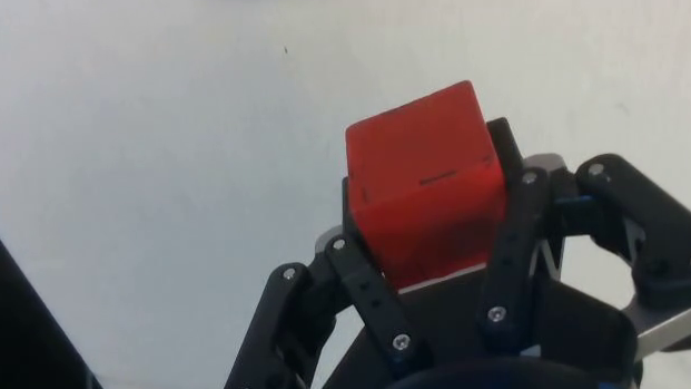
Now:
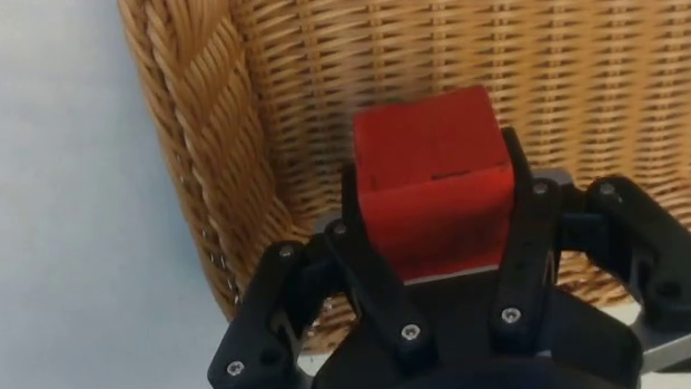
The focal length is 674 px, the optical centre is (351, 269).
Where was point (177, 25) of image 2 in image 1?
out of view
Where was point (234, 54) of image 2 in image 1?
out of view
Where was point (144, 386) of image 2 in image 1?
[156, 75]
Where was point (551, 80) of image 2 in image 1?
out of view
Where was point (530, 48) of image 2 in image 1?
out of view
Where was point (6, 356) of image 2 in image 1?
[48, 37]
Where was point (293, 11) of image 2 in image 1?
out of view
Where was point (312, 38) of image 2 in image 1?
out of view
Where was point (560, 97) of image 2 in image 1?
out of view
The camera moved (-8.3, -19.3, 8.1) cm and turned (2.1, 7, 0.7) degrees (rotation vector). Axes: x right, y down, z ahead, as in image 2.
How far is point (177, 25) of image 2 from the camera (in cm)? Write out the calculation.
In image 1: out of view, so can't triangulate
Depth ~ 21.9 cm
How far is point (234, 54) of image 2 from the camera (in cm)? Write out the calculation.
In image 1: out of view, so can't triangulate
Depth ~ 26.4 cm
